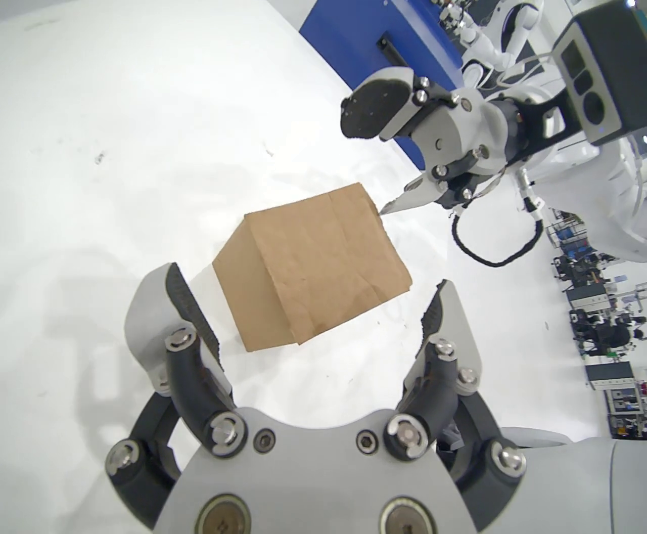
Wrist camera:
nearer the camera? the surface at (82, 151) or the surface at (189, 343) the surface at (189, 343)
From where this photo was taken, how far away is the carton at pixel (324, 253)? about 146 millimeters
Does the surface at (289, 294) or the surface at (383, 175) sit farther from the camera? the surface at (383, 175)
Is the surface at (309, 78) at less than 200 millimeters from the camera? no
Give me the depth of the surface at (196, 424). about 61 millimeters
